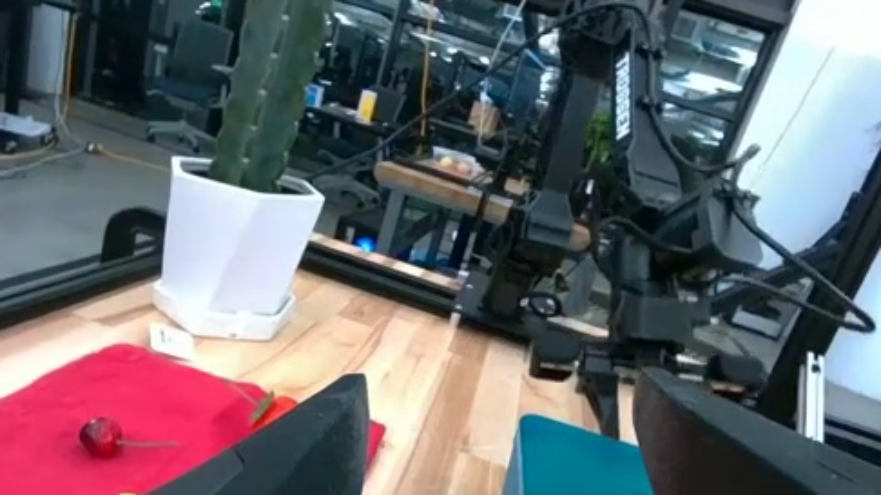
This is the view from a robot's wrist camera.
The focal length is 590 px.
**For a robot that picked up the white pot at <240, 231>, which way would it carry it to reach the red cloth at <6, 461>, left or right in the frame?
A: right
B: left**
B: left

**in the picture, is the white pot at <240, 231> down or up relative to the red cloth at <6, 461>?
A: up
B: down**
A: up

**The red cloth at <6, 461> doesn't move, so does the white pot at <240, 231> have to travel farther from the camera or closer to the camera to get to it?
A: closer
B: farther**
A: closer

